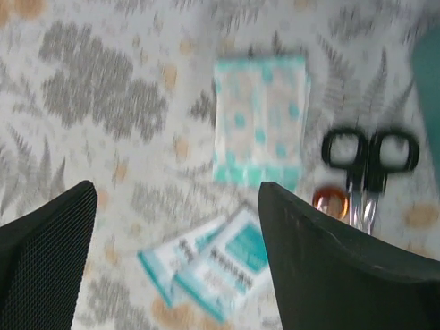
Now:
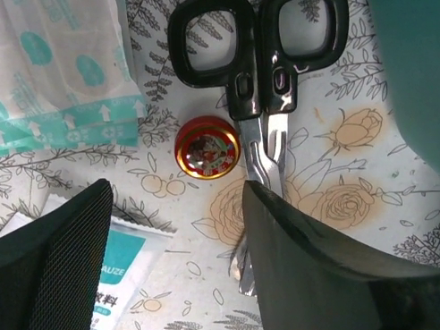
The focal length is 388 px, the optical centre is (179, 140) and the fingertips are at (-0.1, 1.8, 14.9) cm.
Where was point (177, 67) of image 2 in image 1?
[324, 158]
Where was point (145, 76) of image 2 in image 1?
[306, 159]
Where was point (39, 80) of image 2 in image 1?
[256, 150]
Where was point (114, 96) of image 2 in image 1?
[288, 165]
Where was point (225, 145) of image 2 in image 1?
[341, 202]
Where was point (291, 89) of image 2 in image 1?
[383, 182]
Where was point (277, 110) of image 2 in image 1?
[373, 190]
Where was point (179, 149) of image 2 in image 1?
[315, 199]
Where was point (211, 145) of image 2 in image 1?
[333, 200]
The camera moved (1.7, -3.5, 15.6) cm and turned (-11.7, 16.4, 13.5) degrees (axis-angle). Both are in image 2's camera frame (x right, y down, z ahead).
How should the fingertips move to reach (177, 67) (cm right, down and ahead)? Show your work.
Same point in image 1: (324, 158)
Lens distortion: small
With the camera's turn undone = (324, 158) rotated by (11.7, -16.4, -13.5) degrees = (200, 59)
Parallax in x = 200 − 177 = 23 px
Pixels from centre = 200 − 179 = 21 px
Depth = (focal length × move right − pixels from centre × move ahead) ÷ parallax = (388 × 1.7 − 21 × 15.6) ÷ 23 = (659.6 − 327.6) ÷ 23 = 332 ÷ 23 = 14.4 cm
Right of the camera = (x − centre x) × depth ÷ focal length = (177 − 179) × 14.4 ÷ 388 = -0.1 cm
Down from the camera = (y − centre y) × depth ÷ focal length = (67 − 140) × 14.4 ÷ 388 = -2.7 cm
Offset = (right, down, depth) − fingertips = (-0.1, -2.7, 14.4) − (-0.1, 1.8, 14.9) = (0.0, -4.5, -0.5) cm
If I closed now, would that point be between the fingertips? no
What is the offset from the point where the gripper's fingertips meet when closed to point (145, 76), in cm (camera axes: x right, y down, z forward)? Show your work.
Same point in image 1: (306, 159)
Lens distortion: small
With the camera's turn undone = (306, 159) rotated by (11.7, -16.4, -13.5) degrees = (184, 64)
Parallax in x = 184 − 145 = 39 px
Pixels from centre = 184 − 179 = 5 px
Depth = (focal length × move right − pixels from centre × move ahead) ÷ parallax = (388 × 1.7 − 5 × 15.6) ÷ 39 = (659.6 − 78) ÷ 39 = 581.6 ÷ 39 = 14.9 cm
Right of the camera = (x − centre x) × depth ÷ focal length = (145 − 179) × 14.9 ÷ 388 = -1.3 cm
Down from the camera = (y − centre y) × depth ÷ focal length = (76 − 140) × 14.9 ÷ 388 = -2.5 cm
Offset = (right, down, depth) − fingertips = (-1.3, -2.5, 14.9) − (-0.1, 1.8, 14.9) = (-1.2, -4.3, 0.0) cm
If I closed now, would that point be between the fingertips? no
